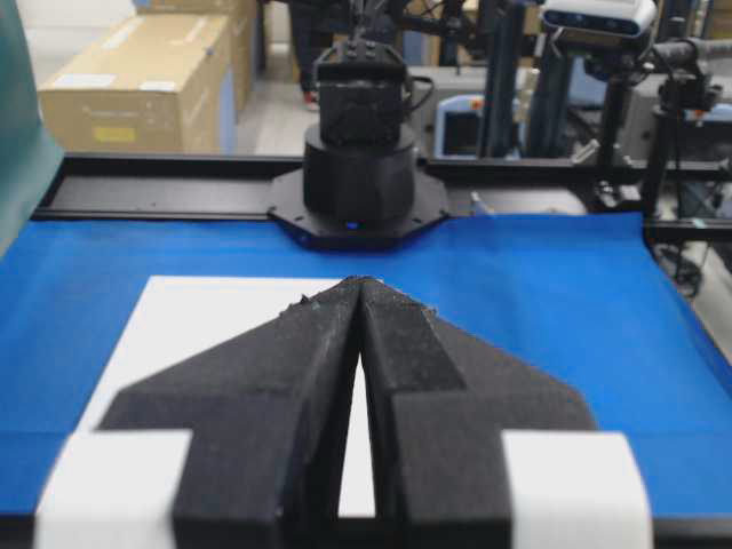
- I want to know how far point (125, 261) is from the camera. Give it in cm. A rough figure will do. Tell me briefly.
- Looks like 71cm.
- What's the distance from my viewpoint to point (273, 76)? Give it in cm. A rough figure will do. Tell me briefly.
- Somewhere near 431cm.
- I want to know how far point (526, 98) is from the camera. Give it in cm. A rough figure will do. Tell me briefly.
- The depth is 190cm.
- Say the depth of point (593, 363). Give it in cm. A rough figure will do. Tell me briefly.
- That's 11cm.
